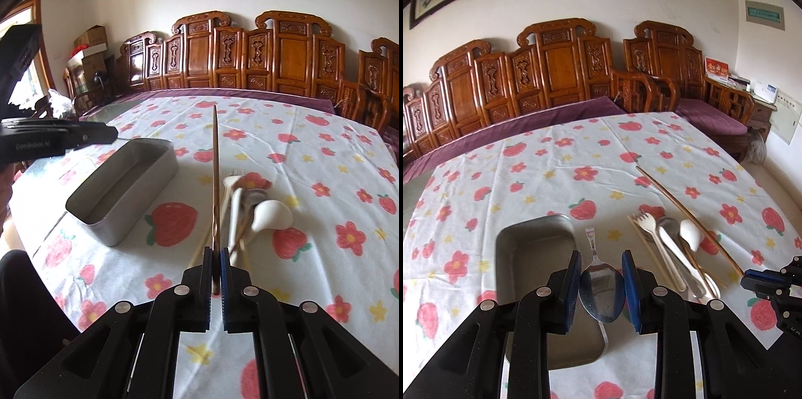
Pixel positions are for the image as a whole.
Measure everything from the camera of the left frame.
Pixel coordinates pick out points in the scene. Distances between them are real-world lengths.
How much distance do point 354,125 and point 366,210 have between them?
0.417 m

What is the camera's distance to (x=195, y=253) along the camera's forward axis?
0.755ft

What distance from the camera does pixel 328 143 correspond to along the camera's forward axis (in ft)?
1.194

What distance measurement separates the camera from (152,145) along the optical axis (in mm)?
364

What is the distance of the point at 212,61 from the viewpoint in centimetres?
114.0

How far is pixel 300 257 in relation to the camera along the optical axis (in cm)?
20.0

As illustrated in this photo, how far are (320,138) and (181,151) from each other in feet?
1.111

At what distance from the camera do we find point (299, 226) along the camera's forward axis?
0.759 feet

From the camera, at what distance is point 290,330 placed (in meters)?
0.058

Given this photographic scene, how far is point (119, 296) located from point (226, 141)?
0.362m

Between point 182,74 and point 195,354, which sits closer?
point 195,354

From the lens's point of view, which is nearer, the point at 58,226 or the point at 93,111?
the point at 58,226

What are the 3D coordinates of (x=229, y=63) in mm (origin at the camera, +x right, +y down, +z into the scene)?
(192, -981, 1093)

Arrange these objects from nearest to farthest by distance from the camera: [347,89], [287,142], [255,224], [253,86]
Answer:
[255,224]
[287,142]
[347,89]
[253,86]

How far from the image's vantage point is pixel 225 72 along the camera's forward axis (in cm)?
114.4

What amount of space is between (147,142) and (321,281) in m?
0.381

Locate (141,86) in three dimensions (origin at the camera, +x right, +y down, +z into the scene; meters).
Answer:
(-0.584, -1.105, 1.555)
